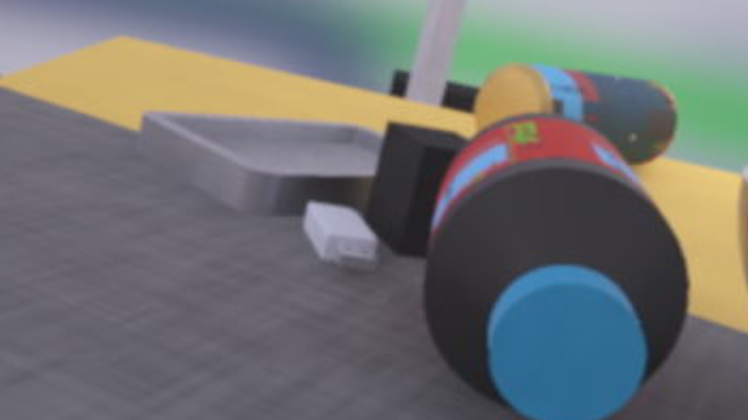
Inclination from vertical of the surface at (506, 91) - 0°
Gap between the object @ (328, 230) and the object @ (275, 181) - 0.010 meters
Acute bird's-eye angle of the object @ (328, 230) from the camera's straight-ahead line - 17°
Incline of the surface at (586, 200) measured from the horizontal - 33°
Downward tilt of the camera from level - 14°
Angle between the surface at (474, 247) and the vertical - 20°
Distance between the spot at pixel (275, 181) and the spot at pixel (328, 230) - 0.041 meters
